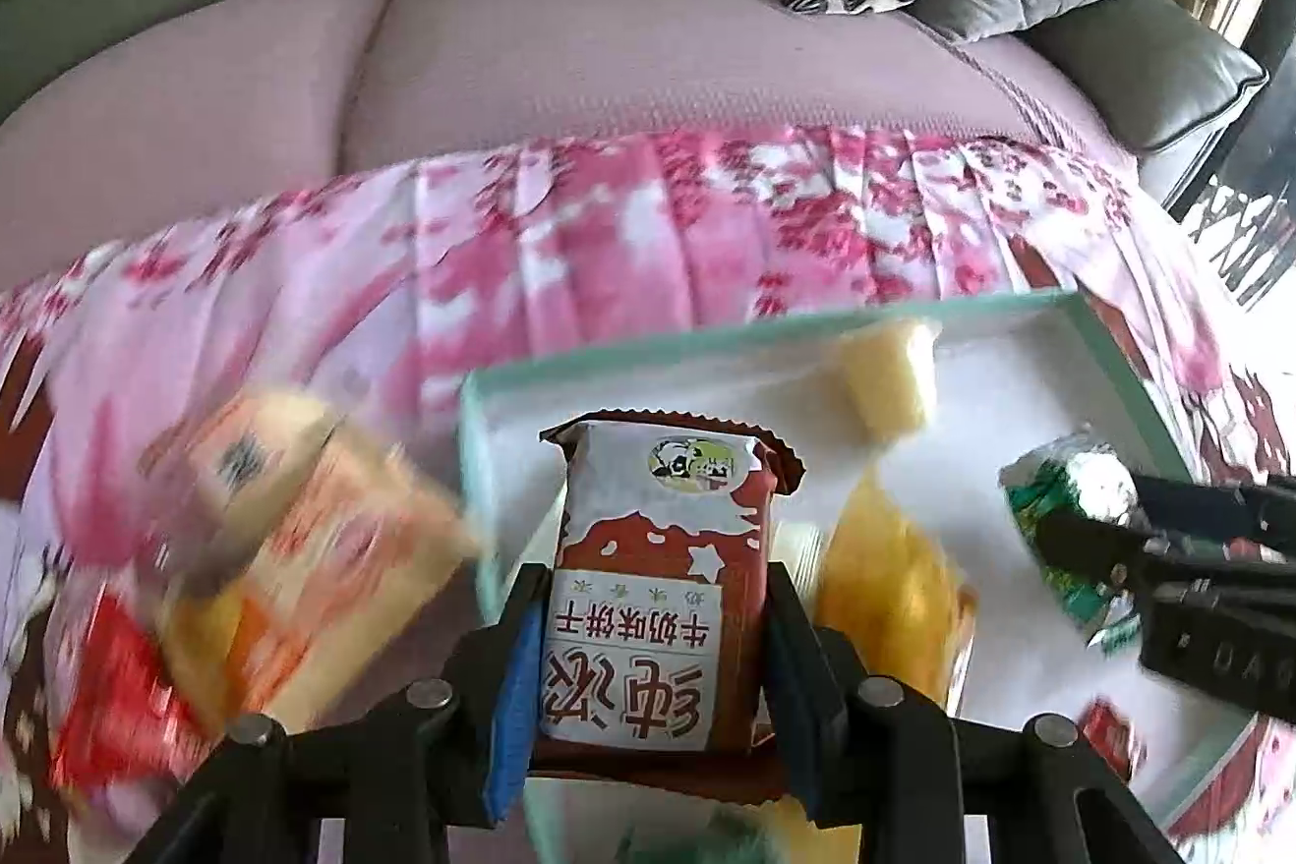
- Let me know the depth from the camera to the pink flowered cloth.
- 25.9 cm.
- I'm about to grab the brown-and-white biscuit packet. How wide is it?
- 3.6 cm.
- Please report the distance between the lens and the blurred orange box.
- 13.0 cm.
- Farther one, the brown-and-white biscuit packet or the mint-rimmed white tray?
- The mint-rimmed white tray.
